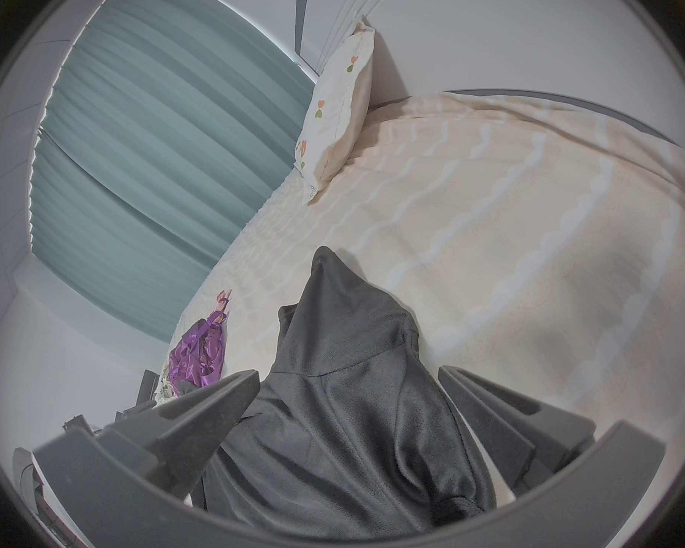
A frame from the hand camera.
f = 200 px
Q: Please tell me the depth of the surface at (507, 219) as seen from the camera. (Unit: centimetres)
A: 13.1
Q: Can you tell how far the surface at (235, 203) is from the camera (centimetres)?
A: 131.6
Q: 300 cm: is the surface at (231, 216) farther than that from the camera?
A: Nope
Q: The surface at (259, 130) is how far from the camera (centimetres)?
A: 106.7
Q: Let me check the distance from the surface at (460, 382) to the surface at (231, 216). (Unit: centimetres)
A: 166.4
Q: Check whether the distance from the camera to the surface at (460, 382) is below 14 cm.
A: Yep
